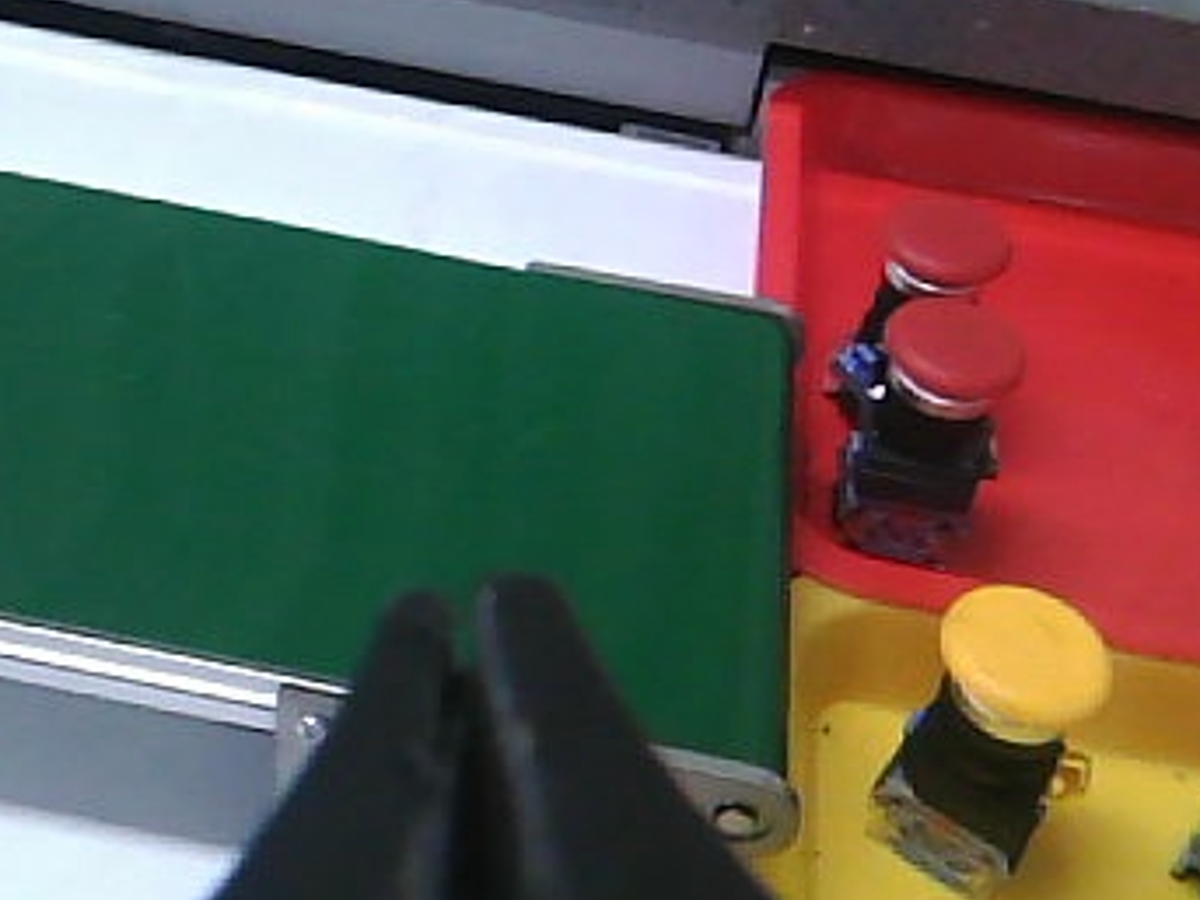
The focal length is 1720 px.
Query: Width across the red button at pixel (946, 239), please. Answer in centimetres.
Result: 3.5 centimetres
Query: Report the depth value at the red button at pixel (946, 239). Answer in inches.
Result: 19.6 inches
